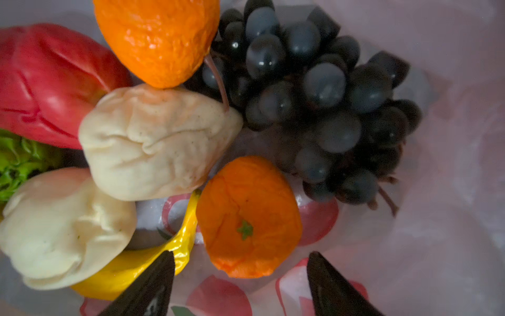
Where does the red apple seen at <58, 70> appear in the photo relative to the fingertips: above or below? Above
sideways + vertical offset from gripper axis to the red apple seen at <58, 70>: Left by 8.9 centimeters, up by 8.5 centimeters
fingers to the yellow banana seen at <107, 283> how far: Roughly 11.0 centimeters
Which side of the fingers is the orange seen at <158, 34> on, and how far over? Left by 3.1 centimeters
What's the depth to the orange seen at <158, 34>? Roughly 6.9 centimeters
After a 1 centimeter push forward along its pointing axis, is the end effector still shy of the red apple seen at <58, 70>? Yes
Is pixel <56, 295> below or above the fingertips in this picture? Below
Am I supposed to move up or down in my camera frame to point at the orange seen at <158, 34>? Up
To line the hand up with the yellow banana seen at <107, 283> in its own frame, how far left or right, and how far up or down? Left by 9.7 centimeters, down by 4.9 centimeters
